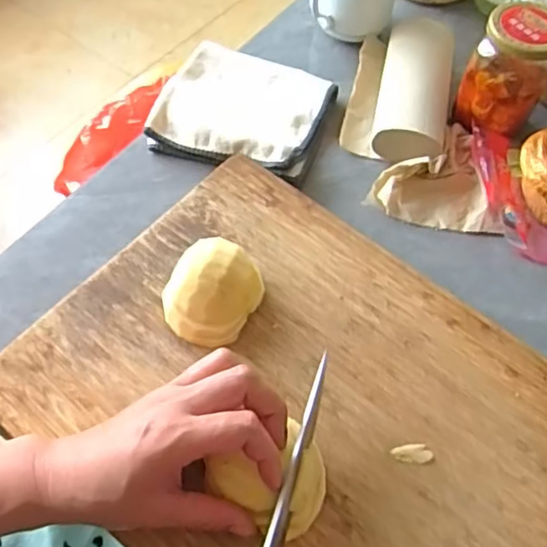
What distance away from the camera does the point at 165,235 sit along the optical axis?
1.593ft

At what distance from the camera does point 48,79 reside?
1.409 metres

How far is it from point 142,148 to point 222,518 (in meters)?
0.332

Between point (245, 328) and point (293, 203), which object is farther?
point (293, 203)

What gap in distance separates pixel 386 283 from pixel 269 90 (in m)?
0.226

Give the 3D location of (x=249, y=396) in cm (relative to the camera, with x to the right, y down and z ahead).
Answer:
(-1.3, 7.0, 35.5)

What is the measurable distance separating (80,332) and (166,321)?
0.060 m

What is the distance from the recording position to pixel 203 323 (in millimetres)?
426

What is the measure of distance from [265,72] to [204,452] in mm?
384

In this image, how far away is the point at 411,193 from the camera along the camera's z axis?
1.747 ft

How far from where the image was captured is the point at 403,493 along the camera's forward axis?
0.390m

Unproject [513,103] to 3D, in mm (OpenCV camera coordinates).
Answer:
(203, -143, 526)

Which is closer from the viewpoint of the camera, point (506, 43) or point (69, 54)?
point (506, 43)

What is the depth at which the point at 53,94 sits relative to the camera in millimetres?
1388

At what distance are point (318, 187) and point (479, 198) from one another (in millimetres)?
138

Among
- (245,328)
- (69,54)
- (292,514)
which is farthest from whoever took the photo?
(69,54)

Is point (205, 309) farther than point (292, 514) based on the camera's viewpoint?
Yes

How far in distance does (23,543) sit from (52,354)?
0.177m

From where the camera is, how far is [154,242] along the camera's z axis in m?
0.481

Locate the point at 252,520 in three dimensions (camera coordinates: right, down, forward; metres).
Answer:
(-0.012, 0.142, 0.357)

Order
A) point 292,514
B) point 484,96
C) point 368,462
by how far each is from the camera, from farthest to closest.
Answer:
1. point 484,96
2. point 368,462
3. point 292,514

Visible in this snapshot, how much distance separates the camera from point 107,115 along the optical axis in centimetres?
68.0

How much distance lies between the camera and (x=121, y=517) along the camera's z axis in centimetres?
34.3
